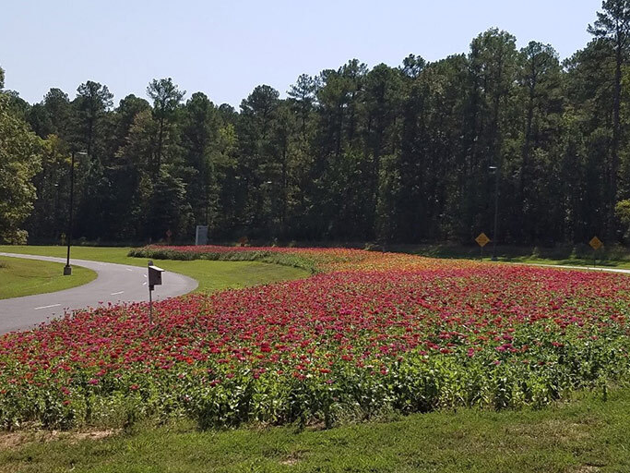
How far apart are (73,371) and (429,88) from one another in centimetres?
7141

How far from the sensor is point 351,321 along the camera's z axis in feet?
43.1

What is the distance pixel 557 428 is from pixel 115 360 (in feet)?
20.4

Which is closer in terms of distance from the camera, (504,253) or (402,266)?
(402,266)

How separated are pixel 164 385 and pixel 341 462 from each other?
335cm

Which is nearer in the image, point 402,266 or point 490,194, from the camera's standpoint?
point 402,266

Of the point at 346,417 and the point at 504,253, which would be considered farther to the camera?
the point at 504,253

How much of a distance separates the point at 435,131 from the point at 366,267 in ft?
156

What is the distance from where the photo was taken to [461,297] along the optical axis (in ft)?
55.6

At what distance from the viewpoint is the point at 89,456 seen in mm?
6811

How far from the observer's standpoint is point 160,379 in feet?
30.4

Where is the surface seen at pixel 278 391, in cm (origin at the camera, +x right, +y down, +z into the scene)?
(-40, 170, 797)

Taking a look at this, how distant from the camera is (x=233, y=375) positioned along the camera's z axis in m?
8.73

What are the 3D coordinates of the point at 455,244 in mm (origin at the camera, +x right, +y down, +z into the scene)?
(13856, 776, 71398)

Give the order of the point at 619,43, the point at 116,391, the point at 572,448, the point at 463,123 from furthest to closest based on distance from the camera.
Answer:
the point at 463,123 → the point at 619,43 → the point at 116,391 → the point at 572,448

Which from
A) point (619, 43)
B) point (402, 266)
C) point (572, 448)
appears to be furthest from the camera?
point (619, 43)

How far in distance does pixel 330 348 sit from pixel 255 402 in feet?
9.42

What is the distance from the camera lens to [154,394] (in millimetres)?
8508

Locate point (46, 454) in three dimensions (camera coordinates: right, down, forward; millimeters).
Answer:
(-2574, 2085, 6985)

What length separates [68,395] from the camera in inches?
339

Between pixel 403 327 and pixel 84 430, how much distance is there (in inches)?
231

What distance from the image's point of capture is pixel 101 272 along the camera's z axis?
46.0m

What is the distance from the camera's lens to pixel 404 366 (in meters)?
8.52
